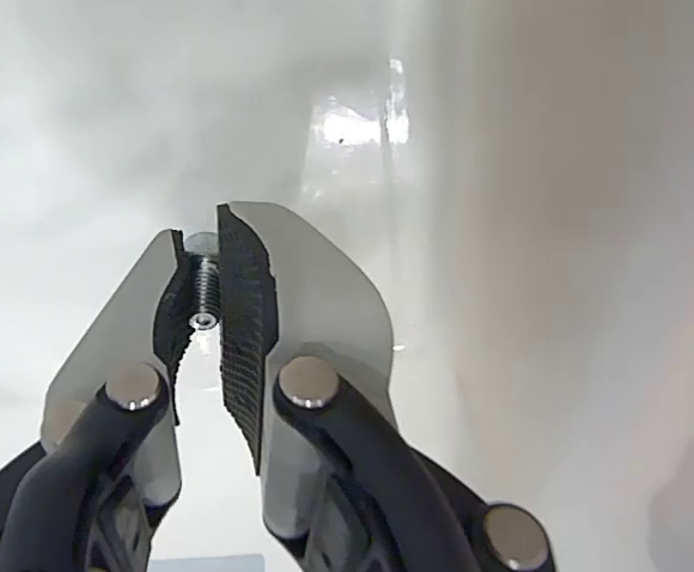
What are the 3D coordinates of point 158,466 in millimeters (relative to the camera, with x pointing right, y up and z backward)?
(-29, -28, -85)

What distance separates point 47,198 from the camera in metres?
0.12

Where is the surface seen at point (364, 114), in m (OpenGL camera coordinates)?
(0.002, 0.035, -0.118)

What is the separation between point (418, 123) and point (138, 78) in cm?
5.7

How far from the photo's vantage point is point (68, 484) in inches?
2.74

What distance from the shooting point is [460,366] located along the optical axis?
16.8cm

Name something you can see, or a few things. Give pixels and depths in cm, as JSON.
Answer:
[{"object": "small threaded bolt", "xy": [202, 287], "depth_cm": 11.9}]

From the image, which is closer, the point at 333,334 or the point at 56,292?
the point at 333,334

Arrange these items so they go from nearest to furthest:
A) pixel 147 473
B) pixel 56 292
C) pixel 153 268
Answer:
1. pixel 147 473
2. pixel 153 268
3. pixel 56 292

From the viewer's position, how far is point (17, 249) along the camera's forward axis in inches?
5.27

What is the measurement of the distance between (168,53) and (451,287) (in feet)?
0.29

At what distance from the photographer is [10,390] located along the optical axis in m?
0.18

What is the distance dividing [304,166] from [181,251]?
3.3 cm

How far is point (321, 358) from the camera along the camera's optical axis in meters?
0.09

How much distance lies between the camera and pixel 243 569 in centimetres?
15.0

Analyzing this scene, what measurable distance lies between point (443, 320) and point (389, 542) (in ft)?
0.32

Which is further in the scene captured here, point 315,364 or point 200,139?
point 200,139

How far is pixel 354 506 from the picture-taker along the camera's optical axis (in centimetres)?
7.8
